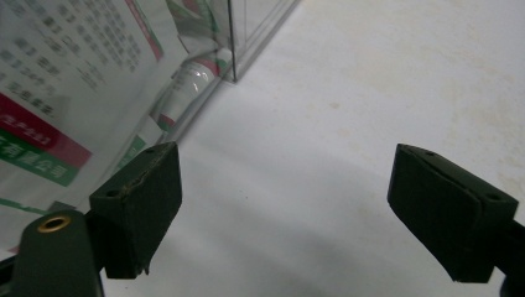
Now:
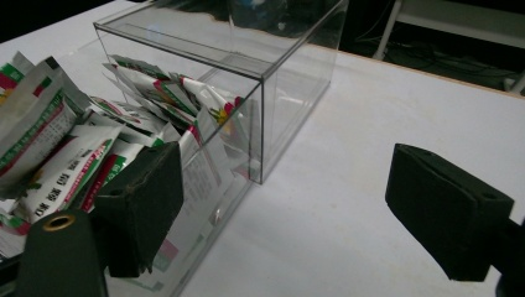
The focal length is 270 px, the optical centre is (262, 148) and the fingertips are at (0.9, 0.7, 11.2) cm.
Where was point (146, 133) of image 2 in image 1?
out of view
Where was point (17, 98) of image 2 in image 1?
out of view
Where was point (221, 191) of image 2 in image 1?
[165, 69]
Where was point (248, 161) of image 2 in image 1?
[215, 50]
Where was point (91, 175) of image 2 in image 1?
out of view
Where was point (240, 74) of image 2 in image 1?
out of view
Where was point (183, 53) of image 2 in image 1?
out of view
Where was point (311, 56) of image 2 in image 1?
out of view
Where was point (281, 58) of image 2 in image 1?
out of view
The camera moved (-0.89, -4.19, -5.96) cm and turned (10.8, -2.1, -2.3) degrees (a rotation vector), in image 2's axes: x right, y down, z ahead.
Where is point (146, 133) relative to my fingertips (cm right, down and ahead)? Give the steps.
Same point in image 1: out of view, so can't triangulate
Estimated depth ≈ 16.6 cm
Right of the camera = (x - centre x) * depth / focal length = (146 - 262) * 16.6 / 270 = -7.1 cm
Down from the camera = (y - centre y) * depth / focal length = (133 - 148) * 16.6 / 270 = -0.9 cm
Offset = (right, down, depth) - fingertips = (-7.1, -0.9, 16.6) - (0.9, 0.7, 11.2) = (-8.0, -1.6, 5.4) cm
Between the fingers? no
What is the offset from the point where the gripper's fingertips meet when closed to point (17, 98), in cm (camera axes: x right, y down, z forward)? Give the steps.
Same point in image 1: out of view, so can't triangulate
Estimated depth ≈ 15.1 cm
Right of the camera = (x - centre x) * depth / focal length = (17 - 262) * 15.1 / 270 = -13.7 cm
Down from the camera = (y - centre y) * depth / focal length = (98 - 148) * 15.1 / 270 = -2.8 cm
Offset = (right, down, depth) - fingertips = (-13.7, -2.8, 15.1) - (0.9, 0.7, 11.2) = (-14.6, -3.5, 3.9) cm
Between the fingers? no
